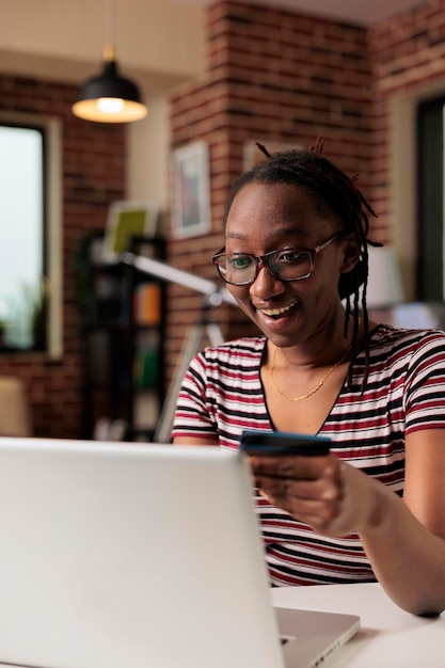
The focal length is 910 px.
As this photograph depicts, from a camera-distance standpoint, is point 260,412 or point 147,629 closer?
point 147,629

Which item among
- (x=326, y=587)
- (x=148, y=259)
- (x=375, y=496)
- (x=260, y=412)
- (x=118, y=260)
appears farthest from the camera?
(x=118, y=260)

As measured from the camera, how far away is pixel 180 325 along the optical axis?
509 cm

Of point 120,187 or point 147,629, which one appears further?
point 120,187

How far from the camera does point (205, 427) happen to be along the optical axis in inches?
59.6

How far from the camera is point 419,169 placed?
16.4 ft

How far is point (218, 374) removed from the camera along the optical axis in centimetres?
154

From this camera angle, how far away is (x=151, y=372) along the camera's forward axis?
17.9 ft

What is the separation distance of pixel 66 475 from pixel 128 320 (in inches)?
183

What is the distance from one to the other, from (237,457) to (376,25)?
15.8 ft

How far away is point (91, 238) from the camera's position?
5871 mm

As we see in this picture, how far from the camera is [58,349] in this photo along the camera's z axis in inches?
234

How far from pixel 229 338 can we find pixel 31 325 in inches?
67.8

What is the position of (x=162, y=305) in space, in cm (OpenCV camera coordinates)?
(-34, -16, 523)

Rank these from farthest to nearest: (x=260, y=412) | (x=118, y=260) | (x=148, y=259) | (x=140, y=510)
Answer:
(x=118, y=260), (x=148, y=259), (x=260, y=412), (x=140, y=510)

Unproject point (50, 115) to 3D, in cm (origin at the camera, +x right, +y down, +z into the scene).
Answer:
(-112, -143, 594)

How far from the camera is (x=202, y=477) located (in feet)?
2.37

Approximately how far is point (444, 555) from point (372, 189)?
4.21 metres

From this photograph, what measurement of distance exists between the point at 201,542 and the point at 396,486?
26.1 inches

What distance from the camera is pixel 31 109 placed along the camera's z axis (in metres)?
5.87

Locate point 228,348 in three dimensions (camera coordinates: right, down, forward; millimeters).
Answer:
(11, 25, 1580)

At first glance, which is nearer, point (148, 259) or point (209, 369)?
point (209, 369)

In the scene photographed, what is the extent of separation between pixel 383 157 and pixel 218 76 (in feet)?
3.39
